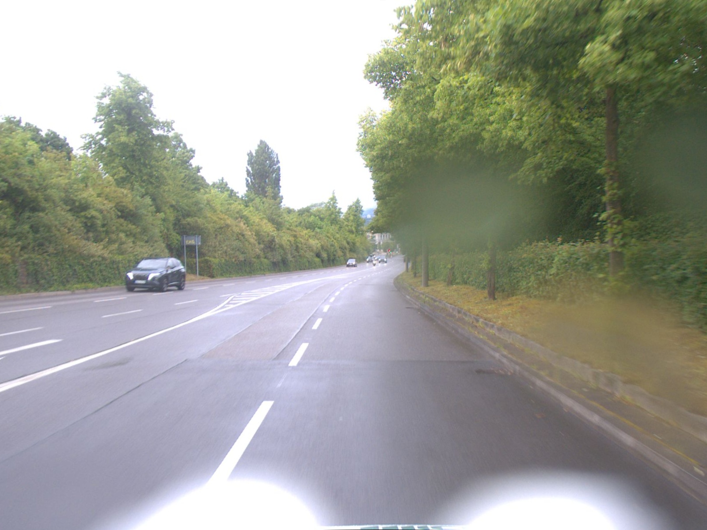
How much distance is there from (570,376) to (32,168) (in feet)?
99.6

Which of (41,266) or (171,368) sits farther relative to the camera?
(41,266)

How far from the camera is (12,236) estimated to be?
29782mm

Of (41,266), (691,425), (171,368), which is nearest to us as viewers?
(691,425)

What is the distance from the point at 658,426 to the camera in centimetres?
617

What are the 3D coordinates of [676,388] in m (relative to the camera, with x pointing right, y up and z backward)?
(3.08, -1.13, -6.70)

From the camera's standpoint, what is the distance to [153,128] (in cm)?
4986

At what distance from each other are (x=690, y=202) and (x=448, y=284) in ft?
44.8

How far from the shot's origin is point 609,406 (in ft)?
23.4

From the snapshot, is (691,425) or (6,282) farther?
(6,282)

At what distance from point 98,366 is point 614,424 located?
7.57 meters

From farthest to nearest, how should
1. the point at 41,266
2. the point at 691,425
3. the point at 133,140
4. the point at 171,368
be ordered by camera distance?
the point at 133,140, the point at 41,266, the point at 171,368, the point at 691,425

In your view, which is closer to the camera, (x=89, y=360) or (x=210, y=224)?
(x=89, y=360)

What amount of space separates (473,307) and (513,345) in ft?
22.2

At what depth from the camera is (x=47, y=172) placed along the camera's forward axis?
118 feet

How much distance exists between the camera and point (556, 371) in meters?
9.27

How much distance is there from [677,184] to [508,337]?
8.84m

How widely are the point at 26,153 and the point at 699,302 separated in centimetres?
3240

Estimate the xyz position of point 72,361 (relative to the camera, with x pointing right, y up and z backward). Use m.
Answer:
(-4.42, -1.45, -11.40)

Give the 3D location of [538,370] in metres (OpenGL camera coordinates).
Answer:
(2.50, -1.36, -9.55)

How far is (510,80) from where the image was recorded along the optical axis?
9.84m

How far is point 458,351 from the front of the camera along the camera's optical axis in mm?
12859

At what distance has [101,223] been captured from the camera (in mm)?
38149
